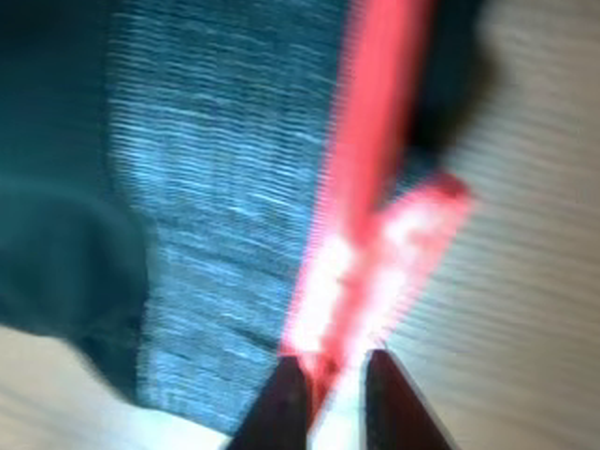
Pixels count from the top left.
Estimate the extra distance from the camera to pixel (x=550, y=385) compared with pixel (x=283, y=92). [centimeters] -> 6
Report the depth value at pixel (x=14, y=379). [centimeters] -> 28
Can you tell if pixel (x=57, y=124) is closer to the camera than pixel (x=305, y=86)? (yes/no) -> no
